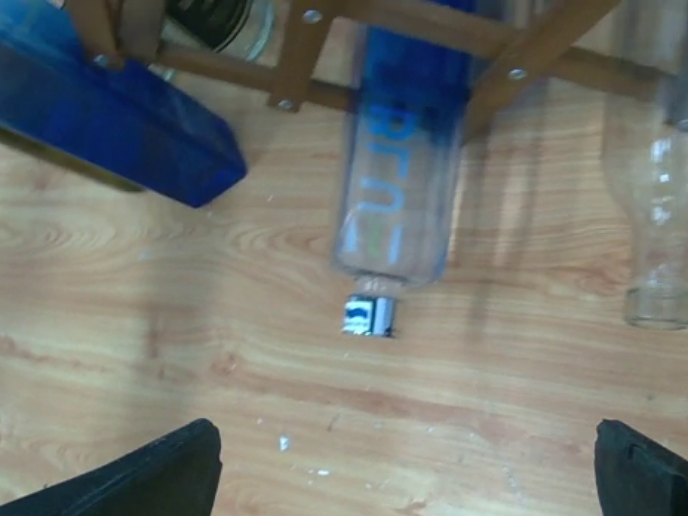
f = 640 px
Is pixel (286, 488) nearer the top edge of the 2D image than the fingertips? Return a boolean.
False
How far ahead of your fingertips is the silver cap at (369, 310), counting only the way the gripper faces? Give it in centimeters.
16.0
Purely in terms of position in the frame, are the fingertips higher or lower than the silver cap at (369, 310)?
Lower
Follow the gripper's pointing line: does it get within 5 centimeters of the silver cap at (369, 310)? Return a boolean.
False
